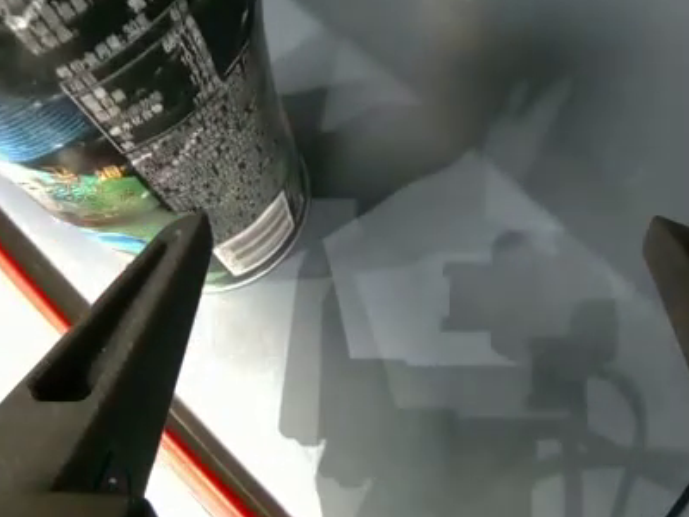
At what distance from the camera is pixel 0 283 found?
0.21 metres

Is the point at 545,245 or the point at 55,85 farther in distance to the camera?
the point at 545,245

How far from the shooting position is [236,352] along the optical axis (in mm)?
197

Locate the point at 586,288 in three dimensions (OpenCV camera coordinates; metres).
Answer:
(0.091, 0.011, 0.205)

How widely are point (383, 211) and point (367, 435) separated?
0.265ft

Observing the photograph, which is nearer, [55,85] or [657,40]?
[55,85]

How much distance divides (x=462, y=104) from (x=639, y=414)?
136 mm

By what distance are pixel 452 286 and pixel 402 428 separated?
0.174 feet

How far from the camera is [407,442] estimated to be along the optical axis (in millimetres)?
189

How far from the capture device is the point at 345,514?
0.596 ft

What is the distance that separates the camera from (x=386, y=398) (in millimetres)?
193

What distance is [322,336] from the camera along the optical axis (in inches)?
7.81

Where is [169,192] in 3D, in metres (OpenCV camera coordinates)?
(-0.039, -0.015, 0.129)

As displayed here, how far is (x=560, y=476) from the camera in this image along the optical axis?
187mm

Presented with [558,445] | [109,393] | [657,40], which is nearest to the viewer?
[109,393]

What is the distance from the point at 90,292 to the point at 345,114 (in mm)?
115

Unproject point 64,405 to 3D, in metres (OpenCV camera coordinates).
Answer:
(-0.036, 0.019, 0.077)

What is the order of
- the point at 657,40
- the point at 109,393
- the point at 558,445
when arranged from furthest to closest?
the point at 657,40
the point at 558,445
the point at 109,393

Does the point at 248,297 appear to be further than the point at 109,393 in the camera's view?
Yes

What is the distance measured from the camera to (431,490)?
0.18 metres

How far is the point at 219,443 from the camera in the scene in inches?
7.45

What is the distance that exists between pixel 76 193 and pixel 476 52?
0.572 feet

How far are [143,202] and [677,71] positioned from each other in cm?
22.8
